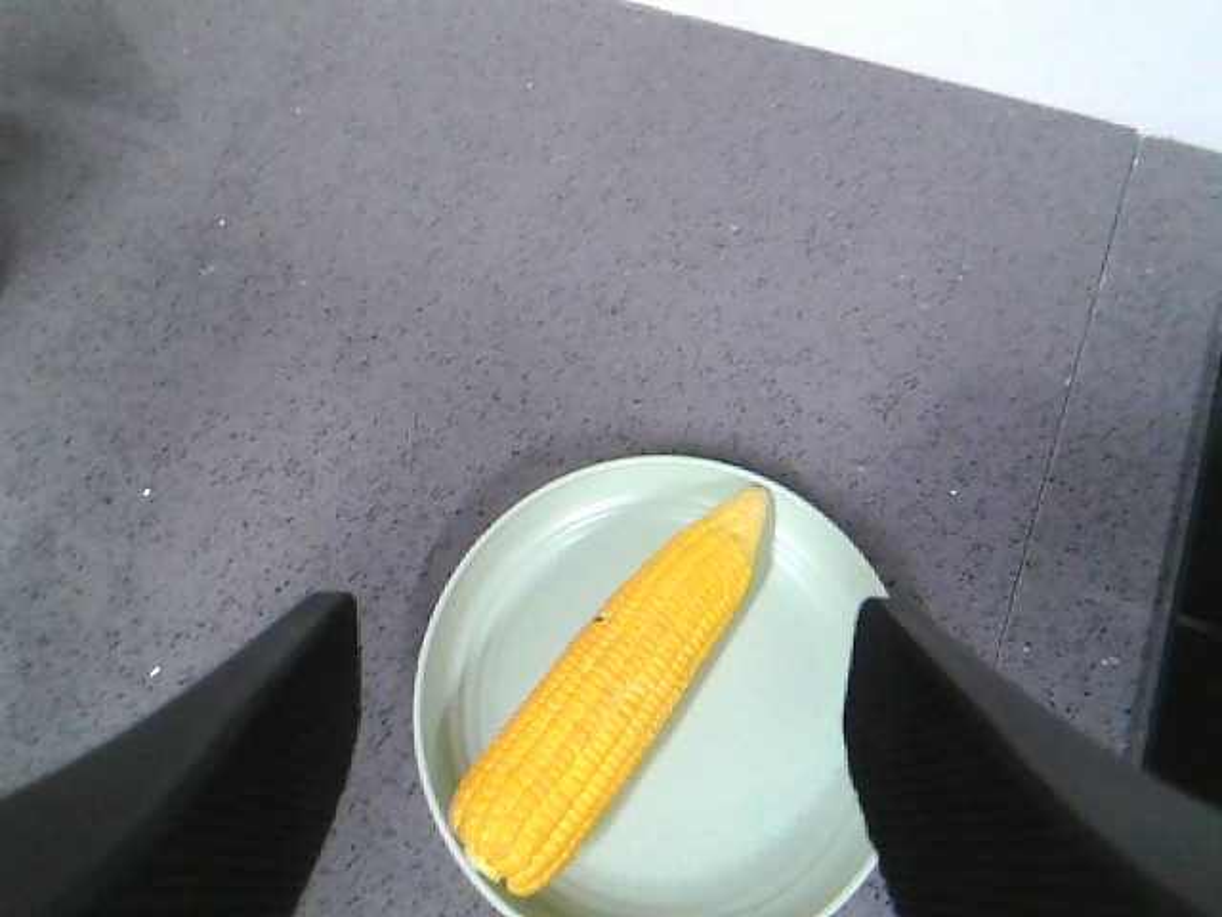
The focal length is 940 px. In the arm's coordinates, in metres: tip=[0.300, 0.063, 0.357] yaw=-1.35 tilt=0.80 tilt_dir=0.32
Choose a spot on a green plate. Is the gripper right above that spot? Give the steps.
Green plate: pixel (764, 805)
Going straight down, the gripper lands at: (666, 796)
Offset right in the image ≈ 0.037 m
Offset up in the image ≈ -0.003 m
Image right, in the arm's axes = (cos(yaw), sin(yaw)) = (cos(-1.35), sin(-1.35)) = (0.219, -0.976)
Image up, in the arm's axes = (-sin(yaw), cos(yaw)) = (0.976, 0.219)
Move = offset right × image right + offset up × image up = 0.037 × (0.219, -0.976) + (-0.003) × (0.976, 0.219) = (0.005, -0.037) m
New position = tip + move = (0.300, 0.063) + (0.005, -0.037) = (0.305, 0.026) m
Distance to move = √(0.005² + (-0.037)²) = 0.037 m
Lined up (within 0.02 m)? 0.037 ≥ 0.02, so no
